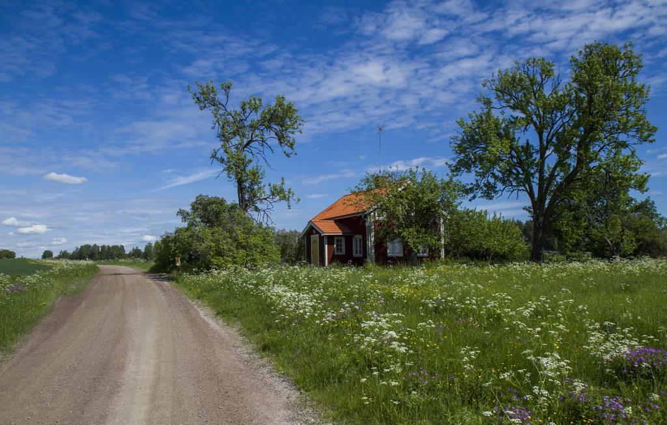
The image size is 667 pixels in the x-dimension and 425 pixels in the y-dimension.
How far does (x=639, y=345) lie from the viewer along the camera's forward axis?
18.3 ft

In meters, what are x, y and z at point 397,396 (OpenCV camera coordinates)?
(0.82, 2.36, 5.06)

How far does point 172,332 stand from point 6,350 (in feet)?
10.6

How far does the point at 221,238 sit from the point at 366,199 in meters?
10.3

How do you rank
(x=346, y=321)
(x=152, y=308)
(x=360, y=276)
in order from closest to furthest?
(x=346, y=321)
(x=152, y=308)
(x=360, y=276)

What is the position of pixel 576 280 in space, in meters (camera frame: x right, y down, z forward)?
(8.59, 2.40, 13.95)

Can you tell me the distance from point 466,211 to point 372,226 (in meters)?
7.25

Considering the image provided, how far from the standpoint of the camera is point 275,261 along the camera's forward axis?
90.7 ft

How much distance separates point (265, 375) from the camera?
6586 millimetres

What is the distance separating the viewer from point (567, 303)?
9289 millimetres

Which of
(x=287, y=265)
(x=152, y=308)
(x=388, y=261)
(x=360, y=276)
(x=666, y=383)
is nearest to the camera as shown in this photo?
(x=666, y=383)

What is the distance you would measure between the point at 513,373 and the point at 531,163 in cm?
2831

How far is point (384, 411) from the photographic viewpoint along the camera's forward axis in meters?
4.86

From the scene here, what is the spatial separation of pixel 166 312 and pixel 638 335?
12.0 meters

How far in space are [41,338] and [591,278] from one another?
1651 cm

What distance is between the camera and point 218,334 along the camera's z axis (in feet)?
31.1

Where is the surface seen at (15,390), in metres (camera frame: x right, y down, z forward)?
(-4.89, 2.74, 6.07)

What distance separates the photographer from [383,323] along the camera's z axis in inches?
281

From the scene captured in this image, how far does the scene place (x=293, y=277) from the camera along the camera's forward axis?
642 inches

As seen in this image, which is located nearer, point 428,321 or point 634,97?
point 428,321

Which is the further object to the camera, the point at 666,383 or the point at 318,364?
the point at 318,364

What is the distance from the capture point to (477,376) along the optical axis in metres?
5.28

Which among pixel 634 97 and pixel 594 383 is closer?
pixel 594 383
